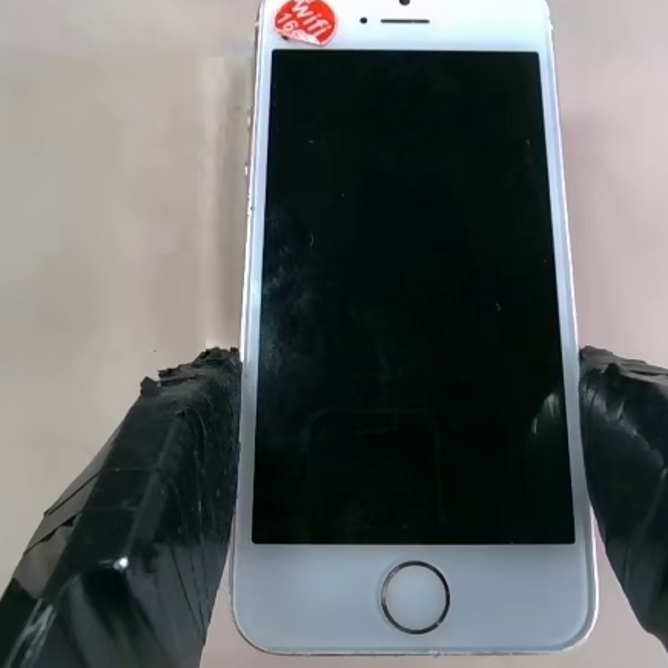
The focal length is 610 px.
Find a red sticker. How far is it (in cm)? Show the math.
Pixel: (307, 20)
Edges: (277, 13), (335, 25)
Size in pixels = √((335 − 277)² + (25 − 13)²) = 59 px
Actual size ≈ 1.1 cm
Depth = focal length × actual size ÷ size in pixels = 610 × 1.1 ÷ 59 = 11.4 cm
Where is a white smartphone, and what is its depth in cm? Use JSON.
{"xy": [412, 502], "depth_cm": 9.1}
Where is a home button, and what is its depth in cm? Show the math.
Pixel: (416, 588)
Edges: (415, 561), (415, 633)
Size in pixels = 633 − 561 = 72 px
Actual size ≈ 1.0 cm
Depth = focal length × actual size ÷ size in pixels = 610 × 1.0 ÷ 72 = 8.5 cm
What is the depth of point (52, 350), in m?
0.125
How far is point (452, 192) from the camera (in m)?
0.103
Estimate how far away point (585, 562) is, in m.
0.088
